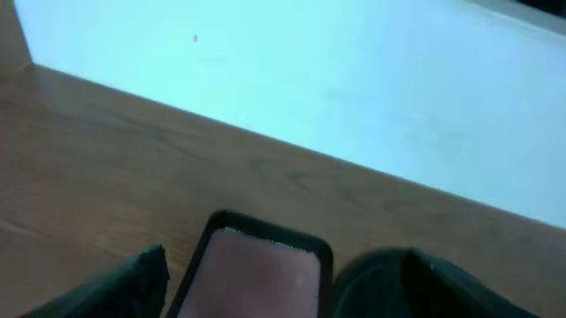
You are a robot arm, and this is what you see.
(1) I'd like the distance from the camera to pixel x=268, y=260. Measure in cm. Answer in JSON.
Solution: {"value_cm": 42.1}
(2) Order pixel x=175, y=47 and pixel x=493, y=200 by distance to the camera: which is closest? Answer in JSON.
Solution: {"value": "pixel x=175, y=47"}
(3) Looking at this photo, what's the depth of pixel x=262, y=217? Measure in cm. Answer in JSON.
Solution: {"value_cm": 48.0}
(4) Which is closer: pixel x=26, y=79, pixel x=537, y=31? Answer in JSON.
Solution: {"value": "pixel x=537, y=31"}
